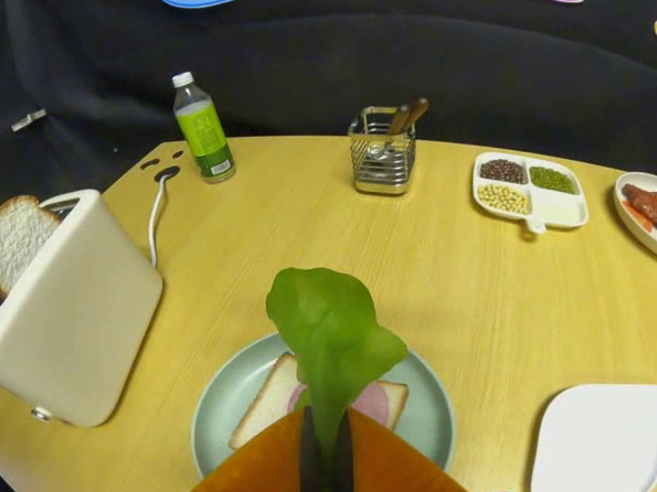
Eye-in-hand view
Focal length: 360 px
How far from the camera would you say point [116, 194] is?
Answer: 65.3 centimetres
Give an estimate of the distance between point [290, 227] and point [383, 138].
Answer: 17.8 centimetres
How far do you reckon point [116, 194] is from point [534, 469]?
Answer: 82.1 centimetres
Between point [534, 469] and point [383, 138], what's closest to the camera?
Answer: Point [534, 469]
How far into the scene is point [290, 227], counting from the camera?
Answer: 47.7 centimetres
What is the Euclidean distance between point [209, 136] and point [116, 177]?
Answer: 60.3 centimetres
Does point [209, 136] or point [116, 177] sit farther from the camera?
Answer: Point [116, 177]
